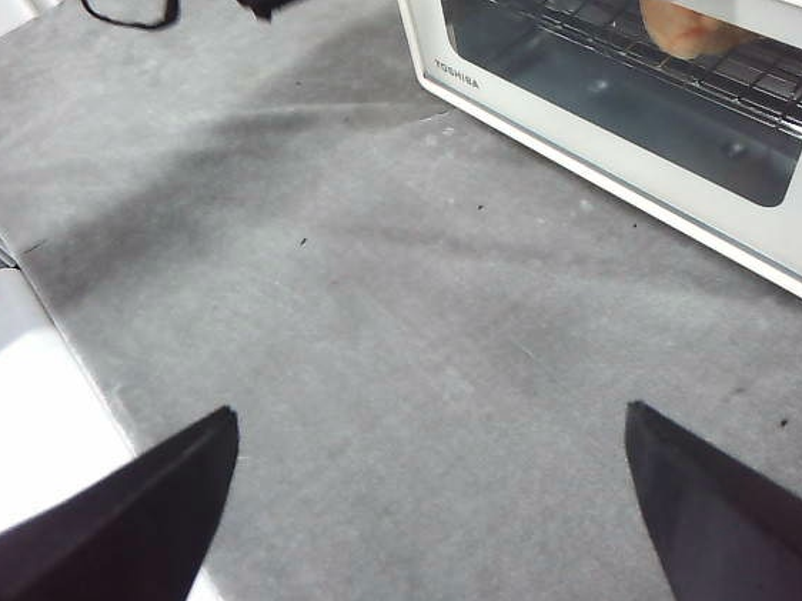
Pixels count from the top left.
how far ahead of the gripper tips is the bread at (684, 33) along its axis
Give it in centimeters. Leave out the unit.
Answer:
24.0
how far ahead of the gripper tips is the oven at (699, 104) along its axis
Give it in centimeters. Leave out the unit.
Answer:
29.7
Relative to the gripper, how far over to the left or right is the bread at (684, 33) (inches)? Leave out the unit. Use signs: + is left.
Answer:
-5.0
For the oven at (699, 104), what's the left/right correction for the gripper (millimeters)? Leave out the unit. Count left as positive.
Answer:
-163
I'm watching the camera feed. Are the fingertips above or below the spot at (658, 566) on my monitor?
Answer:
above
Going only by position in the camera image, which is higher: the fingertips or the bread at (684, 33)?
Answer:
the bread at (684, 33)
